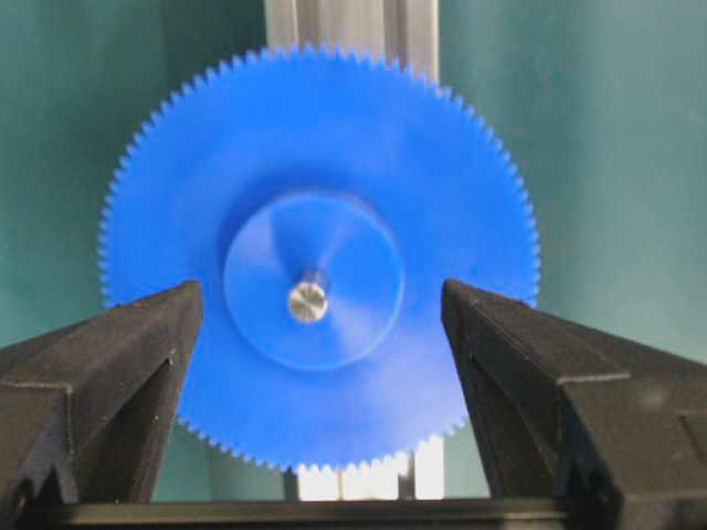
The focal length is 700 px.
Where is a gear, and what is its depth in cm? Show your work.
Location: (330, 142)
Endpoints: (204, 440), (419, 75)
Size in the image = sqrt((419 - 204)^2 + (440 - 75)^2) = 424 px
Physical size ≈ 15.1 cm
Depth = focal length * physical size / size in the image = 700 * 15.1 / 424 = 24.9 cm
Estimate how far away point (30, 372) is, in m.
0.104
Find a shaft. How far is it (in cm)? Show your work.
Location: (309, 300)
Endpoints: (304, 273), (310, 322)
Size in the image = sqrt((310 - 304)^2 + (322 - 273)^2) = 49 px
Physical size ≈ 1.6 cm
Depth = focal length * physical size / size in the image = 700 * 1.6 / 49 = 22.9 cm
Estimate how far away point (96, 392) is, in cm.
11.0
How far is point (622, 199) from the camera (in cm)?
28.0
